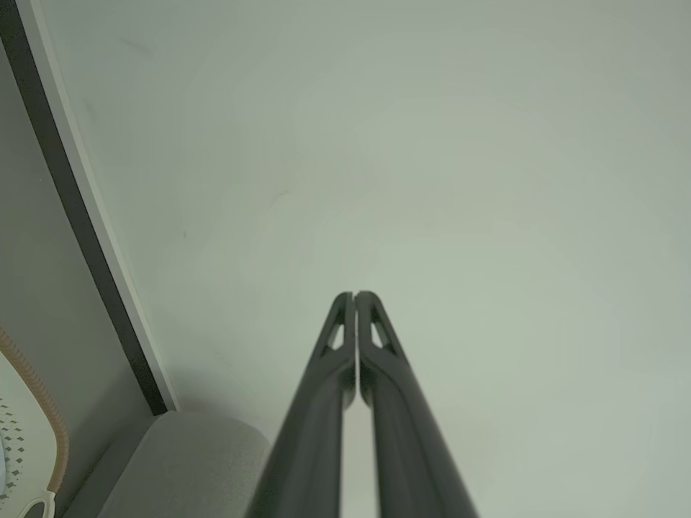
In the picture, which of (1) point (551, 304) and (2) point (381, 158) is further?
(1) point (551, 304)

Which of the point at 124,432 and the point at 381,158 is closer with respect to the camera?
the point at 381,158

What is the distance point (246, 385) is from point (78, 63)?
26.05 inches

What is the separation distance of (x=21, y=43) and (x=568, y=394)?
1.168 meters

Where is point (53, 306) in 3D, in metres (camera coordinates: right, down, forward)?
(-0.492, 0.081, 0.579)

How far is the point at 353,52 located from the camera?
0.482 m

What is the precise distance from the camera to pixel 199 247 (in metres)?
0.634

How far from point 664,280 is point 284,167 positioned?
70.1 centimetres

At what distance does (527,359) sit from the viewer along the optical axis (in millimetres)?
718

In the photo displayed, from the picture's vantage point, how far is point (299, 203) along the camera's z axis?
0.585 meters

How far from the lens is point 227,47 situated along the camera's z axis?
19.17 inches

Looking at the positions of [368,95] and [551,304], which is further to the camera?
[551,304]

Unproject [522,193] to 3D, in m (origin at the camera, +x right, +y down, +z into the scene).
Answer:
(0.285, -0.105, 0.562)

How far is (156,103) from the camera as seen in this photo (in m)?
0.524

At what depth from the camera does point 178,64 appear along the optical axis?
49.8 centimetres

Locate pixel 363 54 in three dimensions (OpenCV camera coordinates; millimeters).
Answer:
(24, -278, 483)

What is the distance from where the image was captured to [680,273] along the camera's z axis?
606 mm

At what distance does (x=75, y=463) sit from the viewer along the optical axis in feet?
1.987

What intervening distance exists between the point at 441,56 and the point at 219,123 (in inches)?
12.99

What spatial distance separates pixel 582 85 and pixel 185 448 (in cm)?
86.9

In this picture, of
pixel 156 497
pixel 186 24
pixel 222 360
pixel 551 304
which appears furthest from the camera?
pixel 222 360

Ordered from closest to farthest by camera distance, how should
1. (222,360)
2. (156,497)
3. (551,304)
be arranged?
(156,497) < (551,304) < (222,360)

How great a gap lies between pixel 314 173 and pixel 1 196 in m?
0.454
